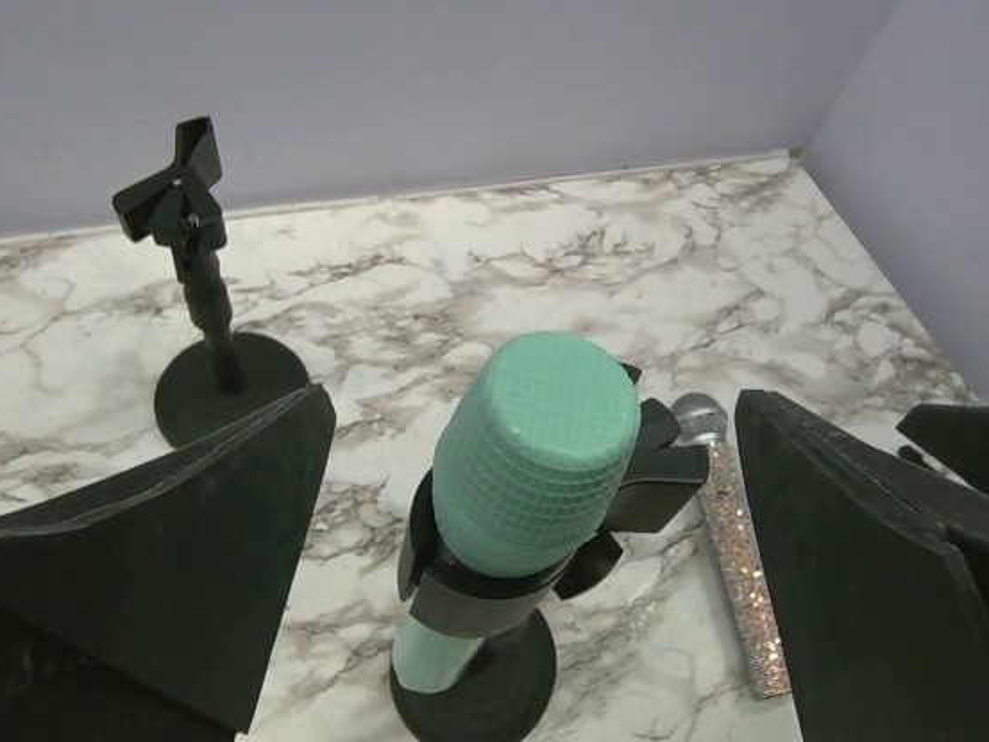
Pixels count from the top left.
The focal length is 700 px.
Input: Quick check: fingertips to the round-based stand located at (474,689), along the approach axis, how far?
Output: About 2.4 centimetres along the axis.
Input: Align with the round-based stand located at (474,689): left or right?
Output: Left.
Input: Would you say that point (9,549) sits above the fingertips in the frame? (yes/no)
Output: No.
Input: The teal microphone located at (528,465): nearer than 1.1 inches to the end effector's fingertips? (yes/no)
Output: yes
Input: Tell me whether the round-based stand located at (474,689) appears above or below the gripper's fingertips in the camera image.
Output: In the camera image, the round-based stand located at (474,689) is below the gripper's fingertips.
